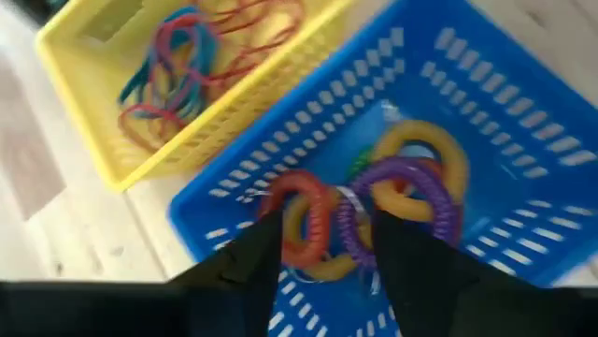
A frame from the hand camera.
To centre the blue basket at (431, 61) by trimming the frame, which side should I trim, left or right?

left

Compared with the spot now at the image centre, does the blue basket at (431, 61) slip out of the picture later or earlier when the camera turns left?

earlier

